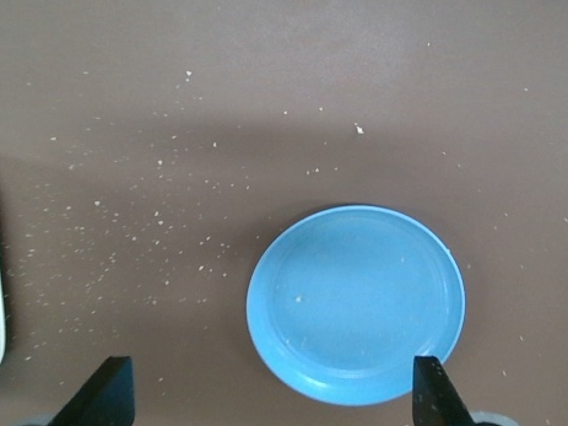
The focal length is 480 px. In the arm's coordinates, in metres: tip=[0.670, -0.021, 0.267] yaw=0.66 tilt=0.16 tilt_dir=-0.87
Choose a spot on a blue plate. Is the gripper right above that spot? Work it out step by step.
Blue plate: pixel (356, 291)
Where the gripper would land: (290, 181)
Gap right in the picture ≈ 0.060 m
Gap up in the picture ≈ -0.106 m
Picture right, in the arm's axes = (cos(yaw), sin(yaw)) = (cos(0.66), sin(0.66)) = (0.790, 0.613)
Picture up, in the arm's axes = (-sin(yaw), cos(yaw)) = (-0.613, 0.790)
Move = gap right × picture right + gap up × picture up = 0.060 × (0.790, 0.613) + (-0.106) × (-0.613, 0.790) = (0.112, -0.047) m
Target = tip + move = (0.670, -0.021) + (0.112, -0.047) = (0.782, -0.068) m
Distance to move = √(0.112² + (-0.047)²) = 0.121 m
Lined up (within 0.02 m)? 0.121 ≥ 0.02, so no
